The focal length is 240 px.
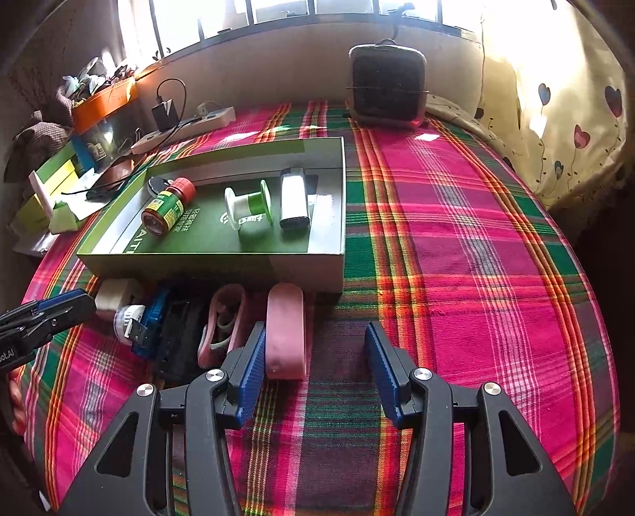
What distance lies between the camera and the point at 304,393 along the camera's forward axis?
11.0 cm

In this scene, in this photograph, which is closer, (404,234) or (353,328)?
(353,328)

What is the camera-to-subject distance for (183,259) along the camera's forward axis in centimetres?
13.0

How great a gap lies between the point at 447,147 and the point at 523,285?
22.7 cm

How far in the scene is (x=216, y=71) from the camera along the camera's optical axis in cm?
41.8

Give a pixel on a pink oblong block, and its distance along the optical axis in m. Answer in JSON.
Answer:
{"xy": [286, 330], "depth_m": 0.111}

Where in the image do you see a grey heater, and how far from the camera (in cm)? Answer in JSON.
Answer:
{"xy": [387, 85], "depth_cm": 26.2}

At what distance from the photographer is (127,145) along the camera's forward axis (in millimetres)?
481

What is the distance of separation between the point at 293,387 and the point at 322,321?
0.134 feet

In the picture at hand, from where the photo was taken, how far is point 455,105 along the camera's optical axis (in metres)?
0.38

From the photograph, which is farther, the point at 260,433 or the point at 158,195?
the point at 158,195

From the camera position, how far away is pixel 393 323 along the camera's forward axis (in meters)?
0.13

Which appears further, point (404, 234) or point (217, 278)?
point (404, 234)

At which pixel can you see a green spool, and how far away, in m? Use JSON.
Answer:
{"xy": [248, 208], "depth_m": 0.159}

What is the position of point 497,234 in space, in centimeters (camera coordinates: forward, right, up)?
(16.3, 15.3, 2.7)

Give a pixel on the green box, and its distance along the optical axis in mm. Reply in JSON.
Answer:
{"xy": [222, 270], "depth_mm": 134}

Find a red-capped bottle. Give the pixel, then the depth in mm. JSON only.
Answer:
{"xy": [169, 206], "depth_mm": 183}

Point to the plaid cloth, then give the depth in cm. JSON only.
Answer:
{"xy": [457, 258], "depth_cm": 15.3}

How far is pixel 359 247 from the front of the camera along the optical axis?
16.6 centimetres

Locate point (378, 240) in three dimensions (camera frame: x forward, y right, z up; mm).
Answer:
(169, 45, 18)

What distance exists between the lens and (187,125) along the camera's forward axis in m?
0.38

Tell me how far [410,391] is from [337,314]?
71mm

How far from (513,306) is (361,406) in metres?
0.12
